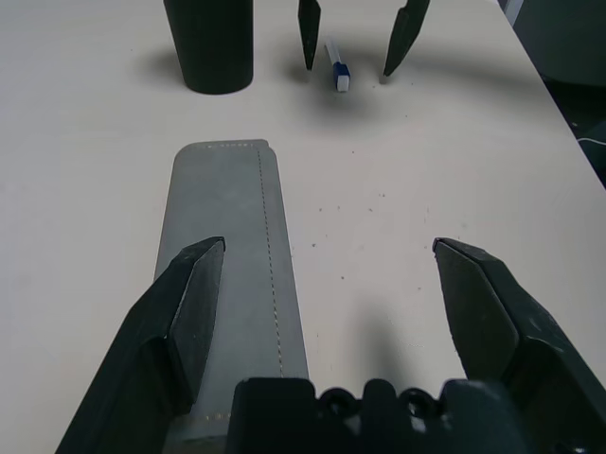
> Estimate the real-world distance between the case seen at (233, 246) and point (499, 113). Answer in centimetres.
around 25.6 cm
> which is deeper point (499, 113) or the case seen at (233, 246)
point (499, 113)
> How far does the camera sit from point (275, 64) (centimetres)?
around 35.2 cm
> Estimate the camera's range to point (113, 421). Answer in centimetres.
around 6.2 cm
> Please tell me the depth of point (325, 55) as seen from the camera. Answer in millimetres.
around 374 mm
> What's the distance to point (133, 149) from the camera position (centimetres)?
around 24.7 cm
